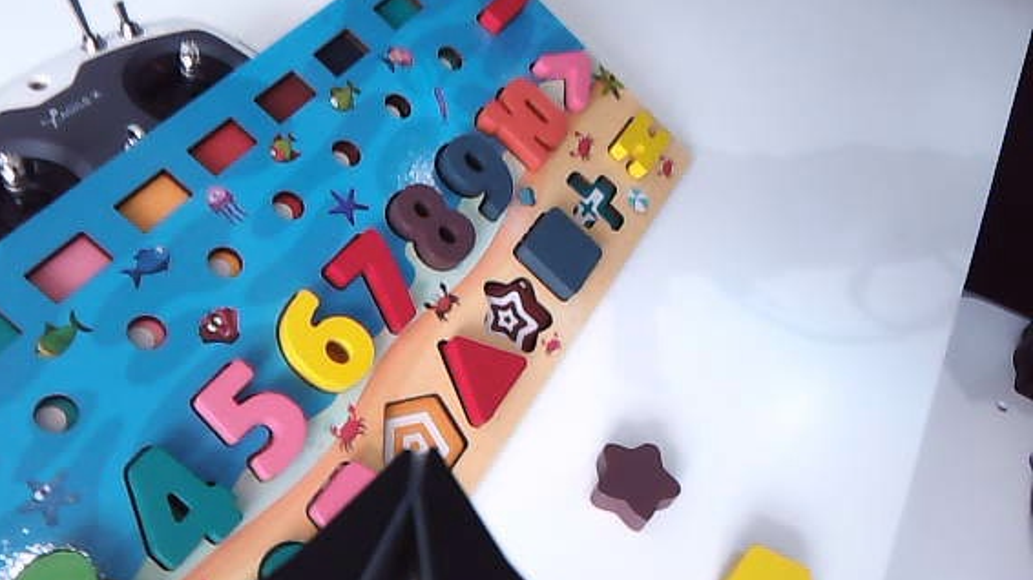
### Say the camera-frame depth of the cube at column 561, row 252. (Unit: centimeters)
35.8 centimeters.

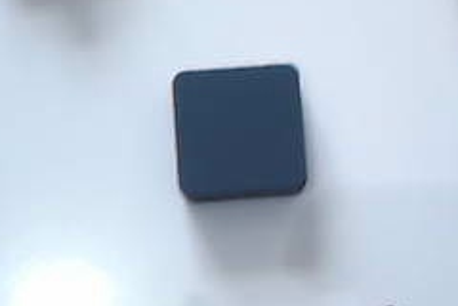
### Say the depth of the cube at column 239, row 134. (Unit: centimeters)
23.3 centimeters.

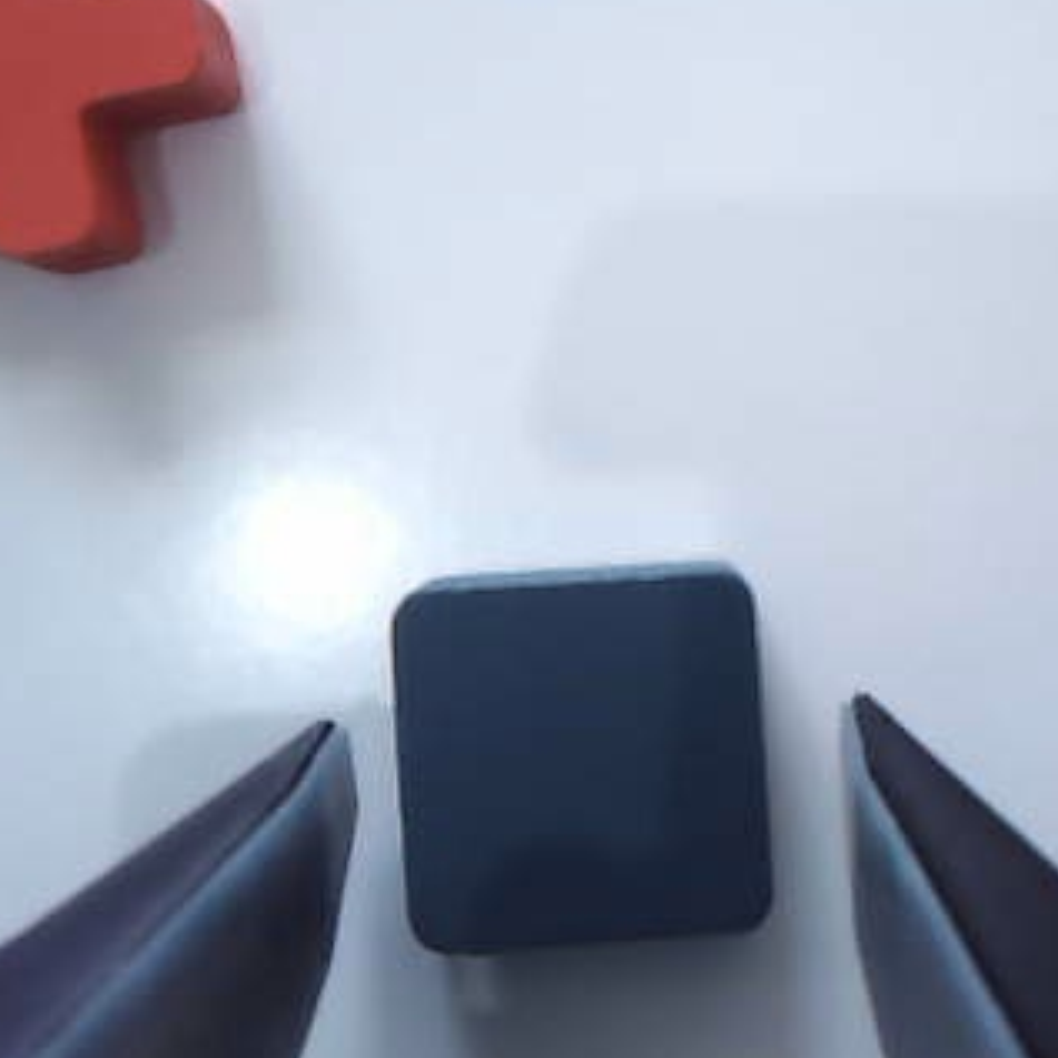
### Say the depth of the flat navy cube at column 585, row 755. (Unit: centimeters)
14.4 centimeters.

